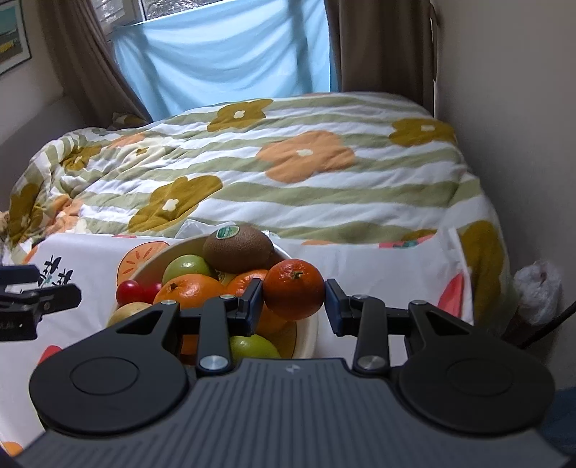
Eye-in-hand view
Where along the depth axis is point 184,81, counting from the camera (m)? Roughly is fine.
Somewhere near 1.35 metres.

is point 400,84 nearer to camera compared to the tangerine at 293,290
No

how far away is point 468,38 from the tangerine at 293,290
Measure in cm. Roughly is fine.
Approximately 105 centimetres.

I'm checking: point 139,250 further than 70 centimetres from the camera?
No

